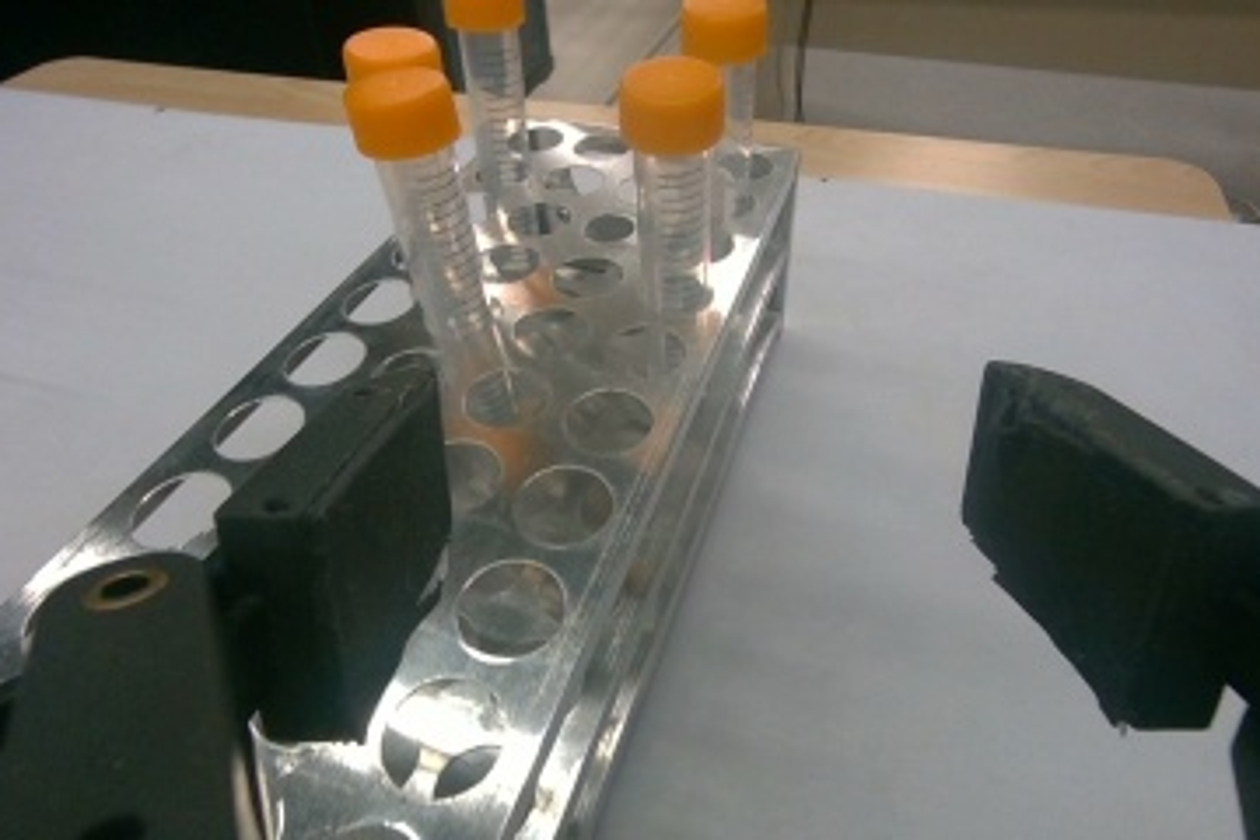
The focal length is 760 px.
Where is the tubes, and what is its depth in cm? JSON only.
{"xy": [411, 120], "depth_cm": 14.5}
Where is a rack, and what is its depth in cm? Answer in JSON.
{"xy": [568, 505], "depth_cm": 14.5}
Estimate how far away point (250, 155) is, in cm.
41.4
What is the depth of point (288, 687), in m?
0.072
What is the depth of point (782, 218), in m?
0.246
